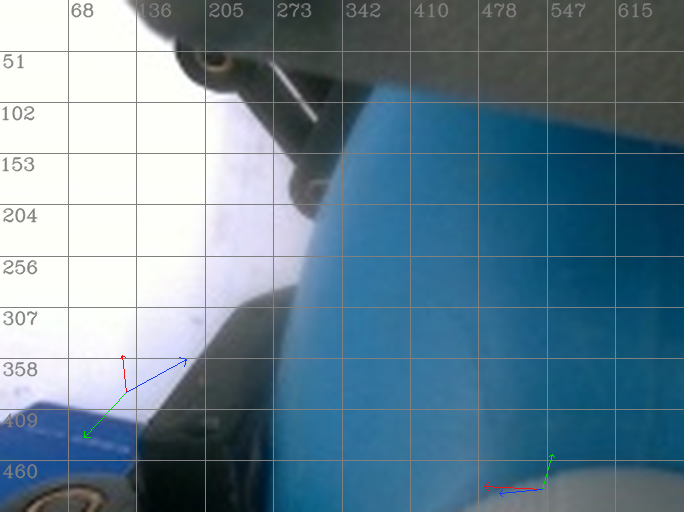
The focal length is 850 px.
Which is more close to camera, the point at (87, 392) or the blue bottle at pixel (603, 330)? the blue bottle at pixel (603, 330)
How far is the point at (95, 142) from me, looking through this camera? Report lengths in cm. about 37.7 cm
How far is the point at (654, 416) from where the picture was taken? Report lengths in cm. about 6.0 cm
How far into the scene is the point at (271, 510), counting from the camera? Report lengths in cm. about 7.6 cm
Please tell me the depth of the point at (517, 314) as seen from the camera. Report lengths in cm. about 6.4 cm
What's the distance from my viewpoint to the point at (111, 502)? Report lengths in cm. about 7.3 cm
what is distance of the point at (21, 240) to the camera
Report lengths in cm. about 39.6 cm
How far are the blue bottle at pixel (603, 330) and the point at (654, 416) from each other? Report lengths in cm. about 0.7 cm
